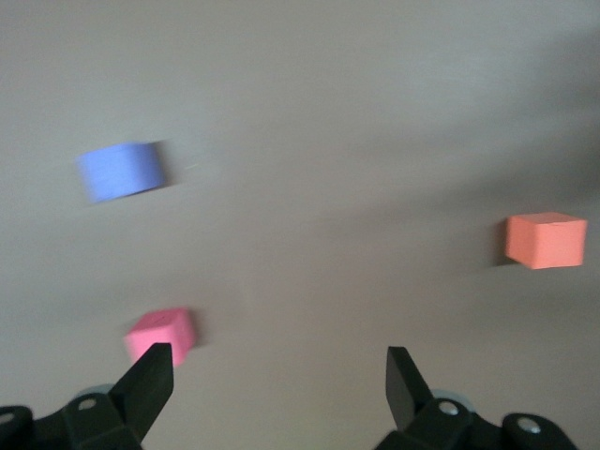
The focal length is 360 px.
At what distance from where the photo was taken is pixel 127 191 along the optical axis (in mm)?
436

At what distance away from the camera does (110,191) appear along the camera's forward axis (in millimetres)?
436

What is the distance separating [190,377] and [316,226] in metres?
0.31

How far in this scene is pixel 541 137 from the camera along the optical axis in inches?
19.03

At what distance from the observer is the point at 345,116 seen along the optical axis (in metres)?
0.47

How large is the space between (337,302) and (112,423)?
453mm

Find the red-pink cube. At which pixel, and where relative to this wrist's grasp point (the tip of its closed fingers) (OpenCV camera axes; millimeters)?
(160,335), offset (-179, 79, 318)

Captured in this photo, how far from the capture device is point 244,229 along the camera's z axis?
20.06 inches

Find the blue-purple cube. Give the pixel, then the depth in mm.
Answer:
[122, 172], 430 mm

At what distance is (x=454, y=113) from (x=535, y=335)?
361 mm

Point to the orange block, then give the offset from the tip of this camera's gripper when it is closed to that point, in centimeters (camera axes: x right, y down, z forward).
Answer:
[547,240], offset (31.9, -4.8, 29.1)

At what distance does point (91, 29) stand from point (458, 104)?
0.47 meters

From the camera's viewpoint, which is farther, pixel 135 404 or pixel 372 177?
pixel 372 177

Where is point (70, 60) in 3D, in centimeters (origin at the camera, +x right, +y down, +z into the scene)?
(-29.3, -21.3, 45.4)

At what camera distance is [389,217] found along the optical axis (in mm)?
508

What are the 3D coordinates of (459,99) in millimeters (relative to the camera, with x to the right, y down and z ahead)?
(205, -169, 471)

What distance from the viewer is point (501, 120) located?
0.48m

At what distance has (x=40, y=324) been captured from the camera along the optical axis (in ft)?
1.77

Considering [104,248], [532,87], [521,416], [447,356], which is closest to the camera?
[521,416]

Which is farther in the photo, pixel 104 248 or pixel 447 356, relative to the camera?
pixel 447 356
